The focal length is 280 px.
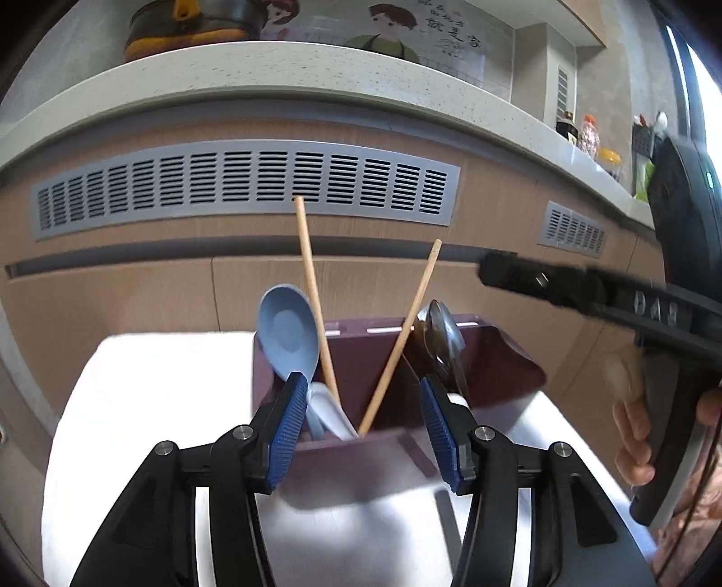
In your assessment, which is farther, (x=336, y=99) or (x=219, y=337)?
(x=219, y=337)

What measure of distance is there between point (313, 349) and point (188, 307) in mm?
229

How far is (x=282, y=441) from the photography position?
79 mm

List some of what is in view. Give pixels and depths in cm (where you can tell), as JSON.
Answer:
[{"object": "dark metal spoon", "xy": [445, 343], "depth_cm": 17.6}, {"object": "white spoon", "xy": [327, 413]}, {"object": "maroon utensil holder", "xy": [497, 366], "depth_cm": 20.6}, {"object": "blue spoon", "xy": [287, 337], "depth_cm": 15.6}, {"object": "white cloth", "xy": [149, 393], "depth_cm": 20.9}]

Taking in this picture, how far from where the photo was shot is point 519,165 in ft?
1.042

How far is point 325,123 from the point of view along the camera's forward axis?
0.787 feet

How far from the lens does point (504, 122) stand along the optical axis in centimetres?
25.5

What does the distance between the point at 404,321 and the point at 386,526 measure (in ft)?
0.513

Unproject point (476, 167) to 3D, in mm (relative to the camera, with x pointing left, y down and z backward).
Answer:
(-149, -178, -305)

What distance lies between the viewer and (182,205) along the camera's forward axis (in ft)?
0.776

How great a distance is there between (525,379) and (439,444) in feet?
0.450

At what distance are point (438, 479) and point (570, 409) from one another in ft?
2.473

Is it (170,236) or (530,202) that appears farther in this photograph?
(530,202)

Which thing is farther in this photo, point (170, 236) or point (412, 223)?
point (412, 223)

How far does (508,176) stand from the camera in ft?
1.059

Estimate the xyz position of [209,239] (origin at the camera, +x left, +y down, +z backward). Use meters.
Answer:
(0.170, -0.074, -0.270)

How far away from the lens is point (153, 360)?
0.811 ft

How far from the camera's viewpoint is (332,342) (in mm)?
175
